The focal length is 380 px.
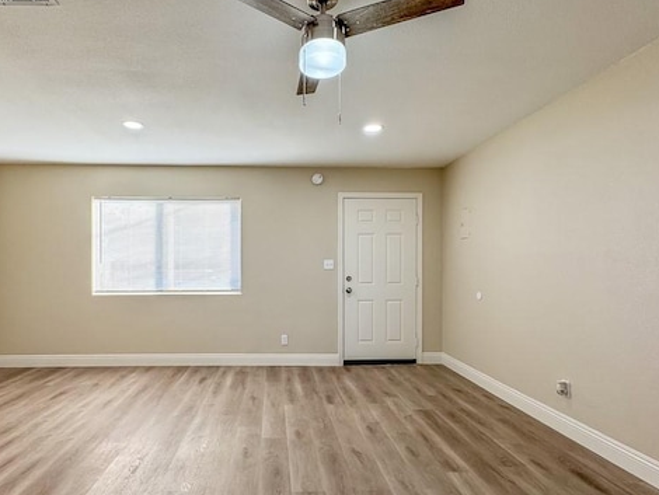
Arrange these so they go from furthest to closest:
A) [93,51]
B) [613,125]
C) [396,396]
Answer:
1. [396,396]
2. [613,125]
3. [93,51]

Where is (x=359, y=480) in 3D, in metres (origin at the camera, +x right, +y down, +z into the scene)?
(0.16, 1.35, 2.13)

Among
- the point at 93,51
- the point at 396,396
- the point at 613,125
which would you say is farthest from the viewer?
the point at 396,396

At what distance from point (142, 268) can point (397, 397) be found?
3371mm

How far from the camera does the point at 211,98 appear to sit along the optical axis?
9.15 feet

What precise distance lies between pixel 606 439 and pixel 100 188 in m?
5.39

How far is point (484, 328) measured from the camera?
4040mm

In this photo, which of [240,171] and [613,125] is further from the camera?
[240,171]

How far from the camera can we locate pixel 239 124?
3298 mm

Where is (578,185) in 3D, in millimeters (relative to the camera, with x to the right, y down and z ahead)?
(1724, -420, 2917)

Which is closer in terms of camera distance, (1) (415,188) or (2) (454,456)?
(2) (454,456)

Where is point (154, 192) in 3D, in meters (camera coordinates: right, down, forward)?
(-2.21, -0.68, 4.57)

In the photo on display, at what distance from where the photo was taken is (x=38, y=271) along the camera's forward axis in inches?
168

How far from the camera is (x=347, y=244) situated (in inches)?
193

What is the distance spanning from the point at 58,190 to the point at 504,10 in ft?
15.8

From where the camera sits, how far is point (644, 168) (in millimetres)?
2457

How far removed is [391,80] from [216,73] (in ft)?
3.81

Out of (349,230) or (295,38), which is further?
(349,230)

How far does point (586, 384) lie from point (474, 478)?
3.72ft

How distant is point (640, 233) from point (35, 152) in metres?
5.32

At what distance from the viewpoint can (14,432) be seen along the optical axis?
248 cm

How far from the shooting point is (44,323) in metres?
4.24

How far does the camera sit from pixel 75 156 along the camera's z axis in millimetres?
4076
